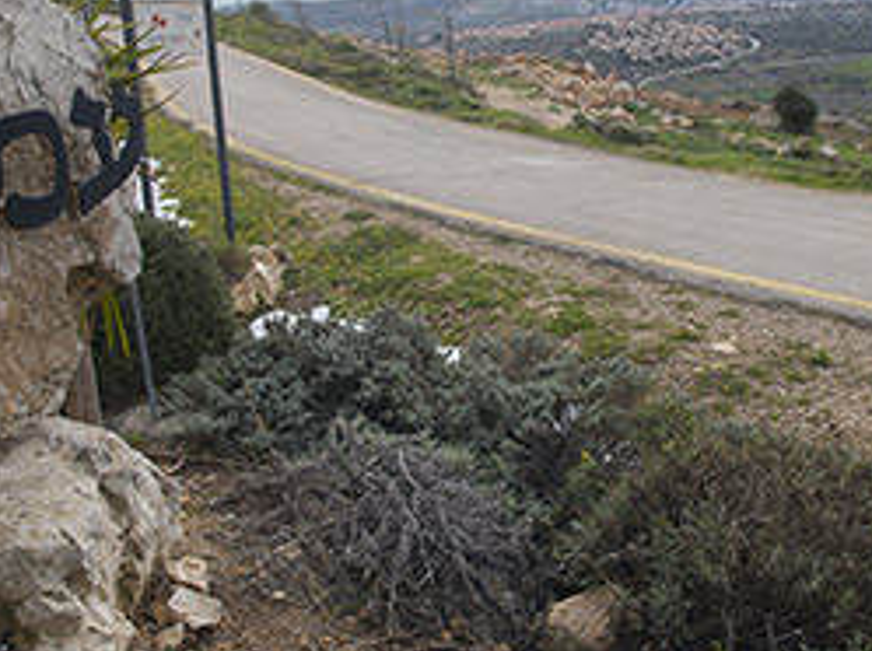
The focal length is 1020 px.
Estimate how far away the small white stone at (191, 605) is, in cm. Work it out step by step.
Edge pixels: (167, 608), (223, 608)
Physical size ≈ 20.6 cm
Size in pixels = 223 − 167 = 56 px
Depth = focal length × physical size ÷ size in pixels = 1020 × 20.6 ÷ 56 = 375.2 cm
